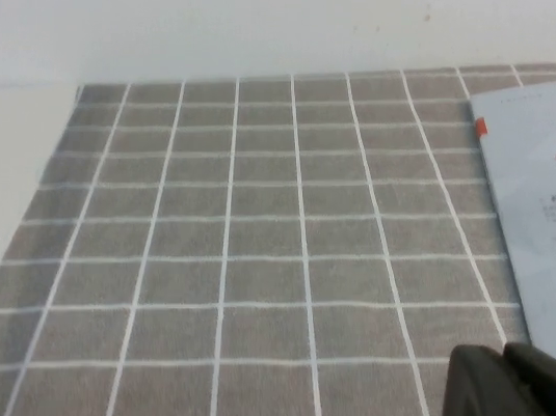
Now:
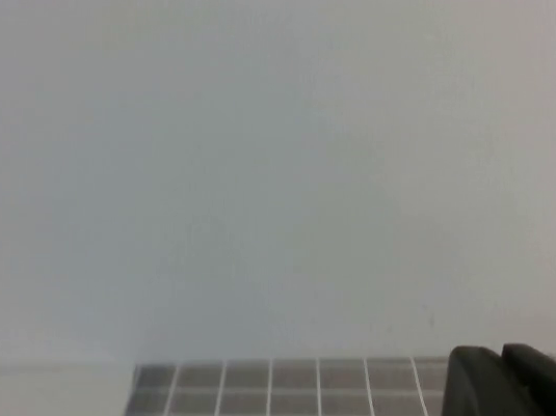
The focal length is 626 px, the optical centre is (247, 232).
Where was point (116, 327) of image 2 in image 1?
[47, 24]
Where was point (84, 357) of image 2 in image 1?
[12, 67]
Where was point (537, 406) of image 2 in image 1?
on the gripper
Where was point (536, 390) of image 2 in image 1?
on the gripper
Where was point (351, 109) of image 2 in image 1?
out of view
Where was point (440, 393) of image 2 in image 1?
[433, 99]
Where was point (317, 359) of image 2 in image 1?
[292, 69]
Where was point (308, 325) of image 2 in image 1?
[282, 20]
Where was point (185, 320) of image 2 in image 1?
[131, 14]
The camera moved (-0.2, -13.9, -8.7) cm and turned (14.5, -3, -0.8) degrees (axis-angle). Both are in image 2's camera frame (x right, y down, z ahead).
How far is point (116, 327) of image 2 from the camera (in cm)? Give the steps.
In image 1: (47, 24)
Lens distortion: small
With the camera's turn undone = (47, 24) rotated by (-14.5, 3, 0.8) degrees = (93, 189)
Shift in y = 189 - 327 = -138 px
Pixels from centre = 189 - 232 = -43 px
Depth = (focal length * move down - pixels from centre * move ahead) / shift = (626 * (-13.9) - (-43) * (-8.7)) / (-138) = (-8701.4 - 374.1) / (-138) = -9075.5 / (-138) = 65.8 cm
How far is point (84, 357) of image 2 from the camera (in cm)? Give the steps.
In image 1: (12, 67)
Lens distortion: small
With the camera's turn undone = (12, 67) rotated by (-14.5, 3, 0.8) degrees = (57, 228)
Shift in y = 228 - 357 = -129 px
Pixels from centre = 228 - 232 = -4 px
Depth = (focal length * move down - pixels from centre * move ahead) / shift = (626 * (-13.9) - (-4) * (-8.7)) / (-129) = (-8701.4 - 34.8) / (-129) = -8736.2 / (-129) = 67.7 cm
